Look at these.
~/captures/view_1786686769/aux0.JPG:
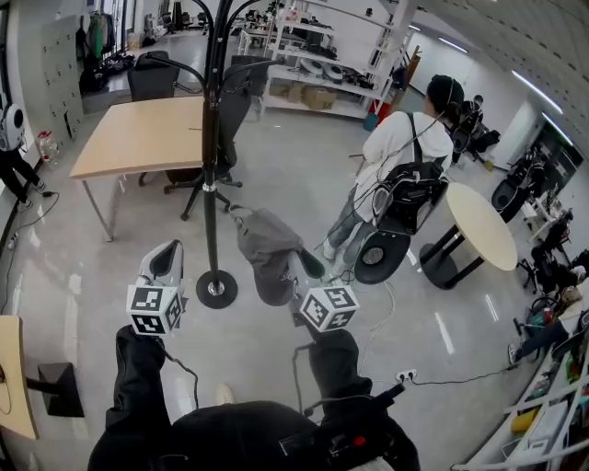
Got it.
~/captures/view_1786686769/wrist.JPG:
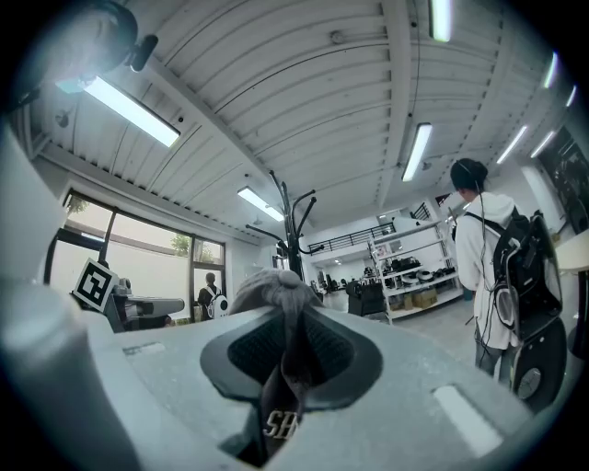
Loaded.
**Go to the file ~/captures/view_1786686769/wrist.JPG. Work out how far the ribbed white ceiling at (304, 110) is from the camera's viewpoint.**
approximately 1.18m

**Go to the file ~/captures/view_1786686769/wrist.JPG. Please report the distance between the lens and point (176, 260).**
approximately 2.26m

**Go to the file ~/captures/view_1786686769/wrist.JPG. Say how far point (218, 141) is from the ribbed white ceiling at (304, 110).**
approximately 1.02m

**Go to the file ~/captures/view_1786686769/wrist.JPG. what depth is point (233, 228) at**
approximately 3.35m

